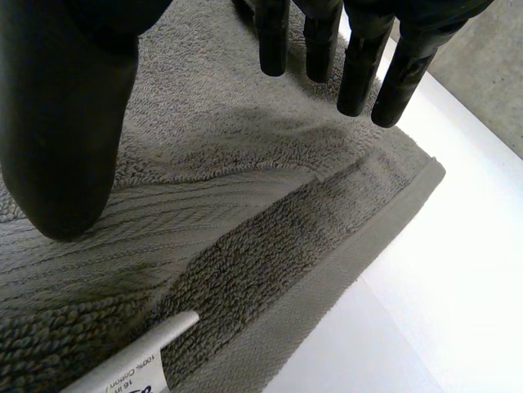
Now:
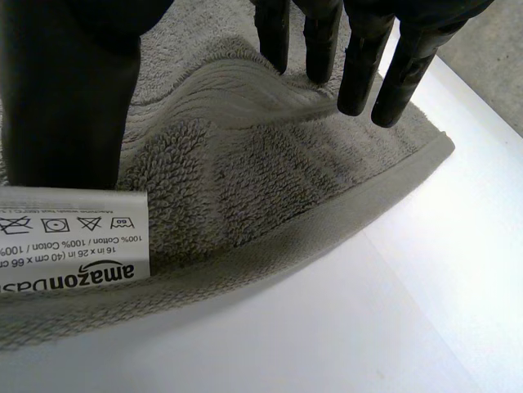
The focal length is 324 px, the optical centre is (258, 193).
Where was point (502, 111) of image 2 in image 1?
[499, 132]
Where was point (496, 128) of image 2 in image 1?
[493, 149]
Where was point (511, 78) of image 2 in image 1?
[506, 100]
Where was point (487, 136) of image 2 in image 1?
[483, 158]
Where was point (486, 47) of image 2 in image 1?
[481, 70]
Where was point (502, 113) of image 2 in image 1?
[500, 134]
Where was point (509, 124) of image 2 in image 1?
[507, 145]
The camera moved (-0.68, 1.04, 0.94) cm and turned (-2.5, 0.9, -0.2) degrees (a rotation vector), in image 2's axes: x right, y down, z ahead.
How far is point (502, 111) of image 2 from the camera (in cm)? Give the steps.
Match in image 1: (499, 132)
Lens distortion: small
Corrected for the turn = (499, 132) rotated by (2.5, -0.9, 0.2) degrees = (494, 119)
Disparity in x = 494 - 502 = -8 px, too small to triangulate
Depth by eye ~ 54.6 cm
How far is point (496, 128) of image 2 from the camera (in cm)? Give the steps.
Match in image 1: (493, 149)
Lens distortion: small
Corrected for the turn = (493, 149) rotated by (2.5, -0.9, 0.2) degrees = (487, 136)
Disparity in x = 487 - 496 = -9 px, too small to triangulate
Depth by eye ~ 48.3 cm
